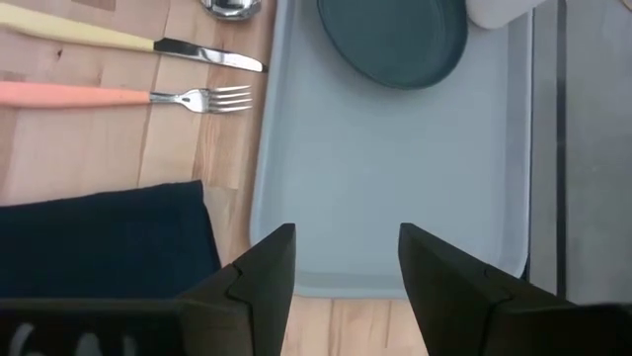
1. With 40 centimeters more along my pointing direction, would I still be short of the tray at (382, 157)?
no
2. Please report the left/right offset of the knife at (36, 24) from the gripper. I need it in cm.
left 24.0
3. Please estimate the fingertips' distance from the fork at (220, 100). I need it in cm. Just the number.
25.0
